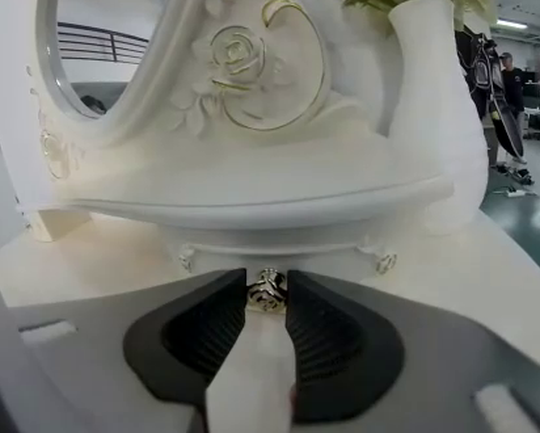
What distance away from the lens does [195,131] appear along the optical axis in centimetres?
21.2

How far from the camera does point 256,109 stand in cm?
18.0

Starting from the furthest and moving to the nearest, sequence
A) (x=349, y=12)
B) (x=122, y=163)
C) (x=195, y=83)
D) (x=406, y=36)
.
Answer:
1. (x=122, y=163)
2. (x=195, y=83)
3. (x=349, y=12)
4. (x=406, y=36)

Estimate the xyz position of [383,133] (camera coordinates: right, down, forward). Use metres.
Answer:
(0.119, -0.082, 0.177)

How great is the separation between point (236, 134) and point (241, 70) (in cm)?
6.8

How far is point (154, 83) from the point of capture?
17.9 cm

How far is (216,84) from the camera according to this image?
0.532 feet

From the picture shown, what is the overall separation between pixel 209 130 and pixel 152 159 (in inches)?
4.21

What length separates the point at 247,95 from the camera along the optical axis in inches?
6.76

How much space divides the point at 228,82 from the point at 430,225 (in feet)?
0.753

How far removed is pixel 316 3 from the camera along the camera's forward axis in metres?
0.120

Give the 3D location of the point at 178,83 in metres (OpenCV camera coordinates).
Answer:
(-0.107, -0.150, 0.184)

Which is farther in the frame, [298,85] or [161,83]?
[161,83]

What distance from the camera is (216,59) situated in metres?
0.148

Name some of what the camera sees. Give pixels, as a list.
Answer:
- raised shelf [270,197]
- small drawer [283,249]

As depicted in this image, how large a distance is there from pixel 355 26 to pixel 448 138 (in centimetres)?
13.9

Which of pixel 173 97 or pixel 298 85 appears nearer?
pixel 298 85

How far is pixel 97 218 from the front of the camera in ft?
1.142
